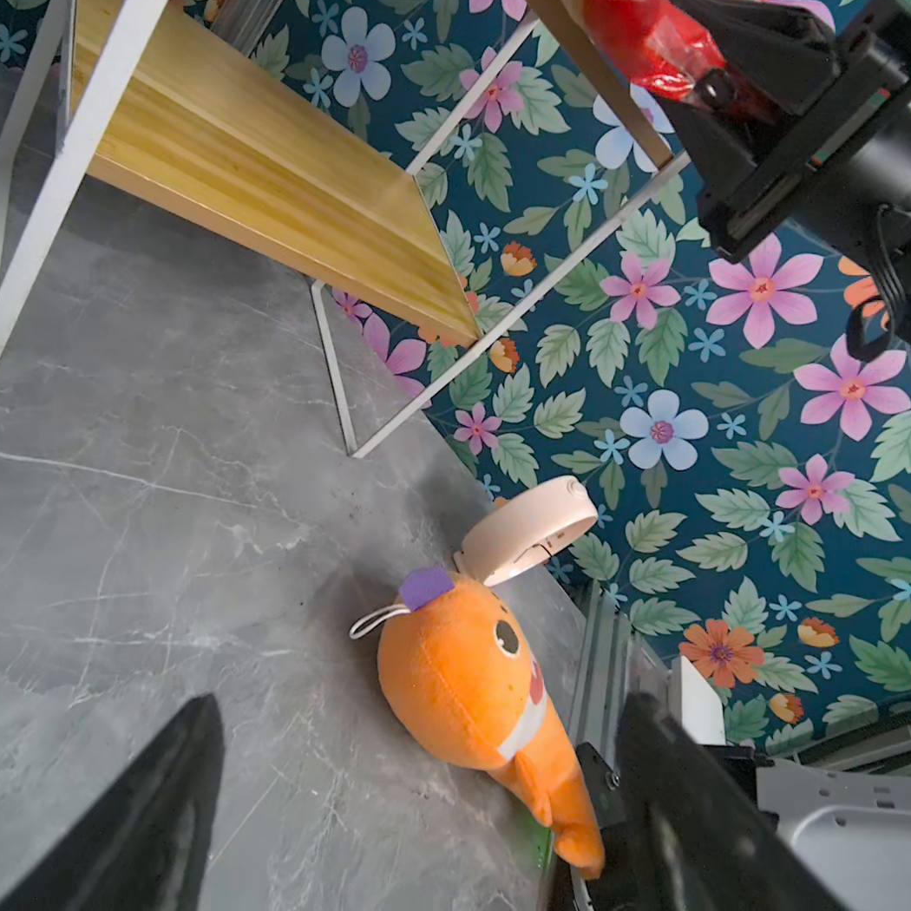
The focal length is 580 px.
Distance the end effector must still advance to come level with the orange plush toy? Reply in plain English.
To be level with the orange plush toy, the gripper must still advance 173 millimeters.
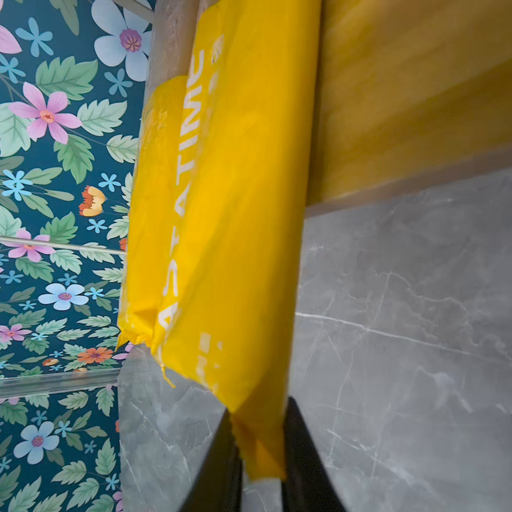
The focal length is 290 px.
Distance the end effector must still advance to come level with the yellow wrap seen at column 219, row 189? Reply in plain English.
To be level with the yellow wrap seen at column 219, row 189, the gripper must still advance 38 millimeters.
